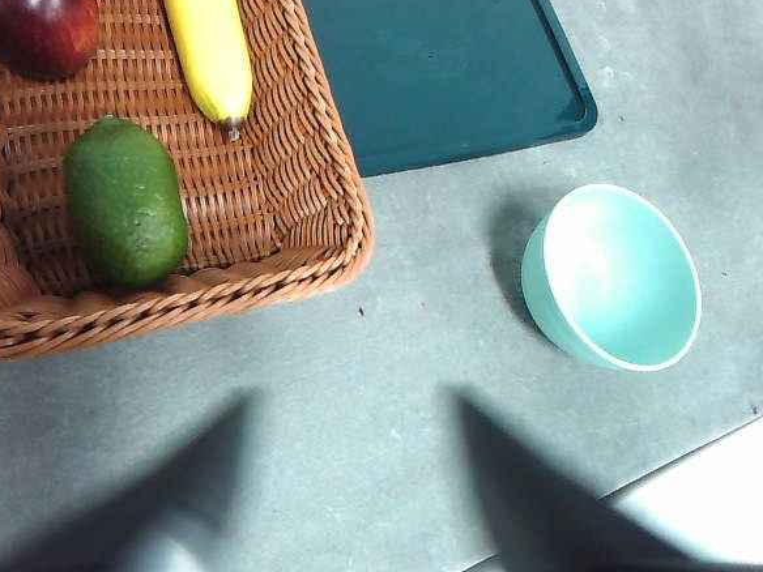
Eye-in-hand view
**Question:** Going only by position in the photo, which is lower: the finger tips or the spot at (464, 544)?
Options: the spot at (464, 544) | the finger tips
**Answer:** the spot at (464, 544)

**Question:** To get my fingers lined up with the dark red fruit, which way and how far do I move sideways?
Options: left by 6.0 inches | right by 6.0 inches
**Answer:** left by 6.0 inches

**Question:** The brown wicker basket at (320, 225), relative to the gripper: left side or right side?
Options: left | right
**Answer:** left

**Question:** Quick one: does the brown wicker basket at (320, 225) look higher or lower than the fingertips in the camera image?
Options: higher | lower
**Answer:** higher

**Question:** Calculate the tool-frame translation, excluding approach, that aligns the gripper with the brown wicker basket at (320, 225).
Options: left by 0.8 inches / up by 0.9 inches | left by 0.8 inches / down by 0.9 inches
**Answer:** left by 0.8 inches / down by 0.9 inches

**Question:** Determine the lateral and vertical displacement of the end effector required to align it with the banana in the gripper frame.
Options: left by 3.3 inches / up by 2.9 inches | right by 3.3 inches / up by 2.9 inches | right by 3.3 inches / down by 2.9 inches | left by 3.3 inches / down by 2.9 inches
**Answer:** left by 3.3 inches / up by 2.9 inches

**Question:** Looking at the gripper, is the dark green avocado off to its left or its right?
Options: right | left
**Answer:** left

